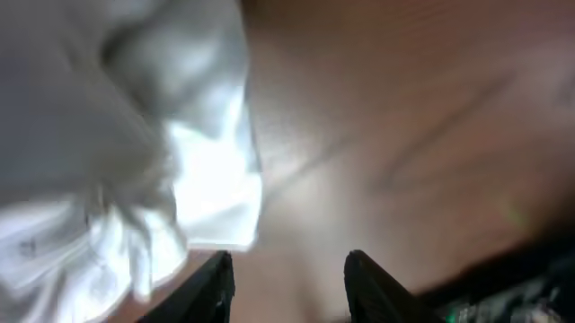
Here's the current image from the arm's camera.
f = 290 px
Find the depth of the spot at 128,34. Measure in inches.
about 4.7 inches

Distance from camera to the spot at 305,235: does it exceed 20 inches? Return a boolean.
false

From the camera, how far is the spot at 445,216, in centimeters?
about 23.2 centimeters

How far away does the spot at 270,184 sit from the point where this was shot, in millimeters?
about 180 millimeters

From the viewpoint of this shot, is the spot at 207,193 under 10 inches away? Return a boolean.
true

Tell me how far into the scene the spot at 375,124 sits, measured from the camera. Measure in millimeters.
about 175 millimeters

